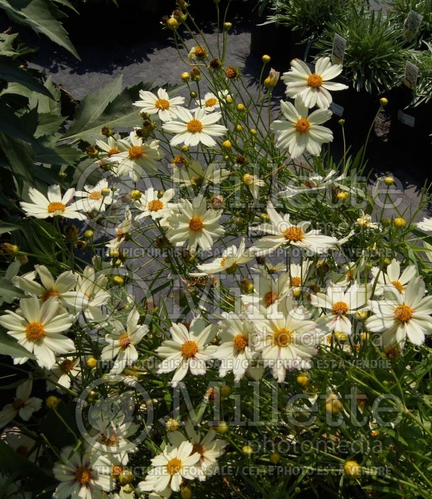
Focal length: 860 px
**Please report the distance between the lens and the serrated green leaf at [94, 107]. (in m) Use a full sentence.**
The serrated green leaf at [94, 107] lies at roughly 0.73 m from the camera.

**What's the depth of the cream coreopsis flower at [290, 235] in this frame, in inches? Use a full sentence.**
In this image, the depth of the cream coreopsis flower at [290, 235] is roughly 21 in.

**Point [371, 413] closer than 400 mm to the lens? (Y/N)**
N

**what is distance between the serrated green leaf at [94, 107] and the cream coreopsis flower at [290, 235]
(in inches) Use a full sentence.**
From the serrated green leaf at [94, 107] to the cream coreopsis flower at [290, 235] it is 11 in.

